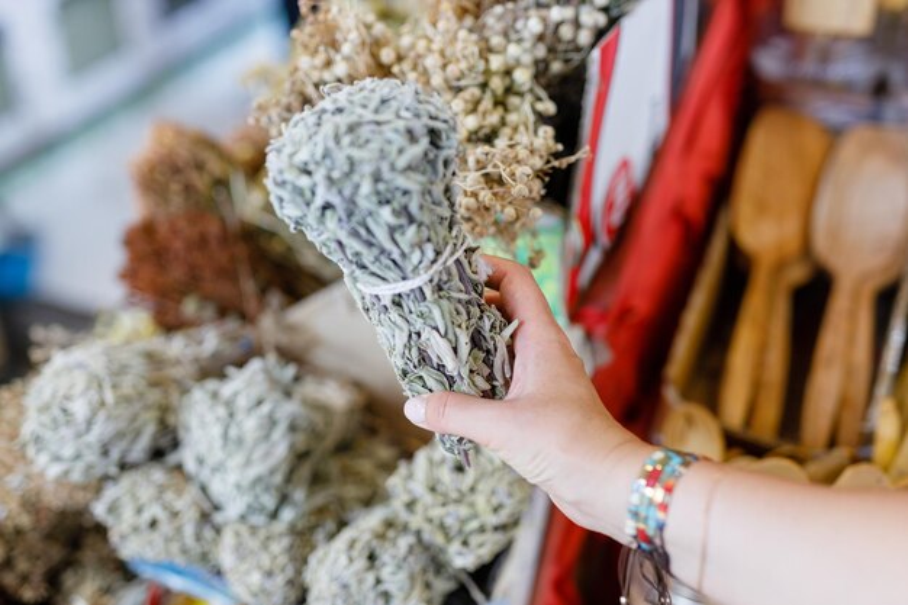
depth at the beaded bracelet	66.1 centimetres.
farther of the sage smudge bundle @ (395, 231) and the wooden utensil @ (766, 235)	The wooden utensil.
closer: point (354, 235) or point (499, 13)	Point (354, 235).
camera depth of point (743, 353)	104.8 centimetres.
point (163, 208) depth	111.8 centimetres.
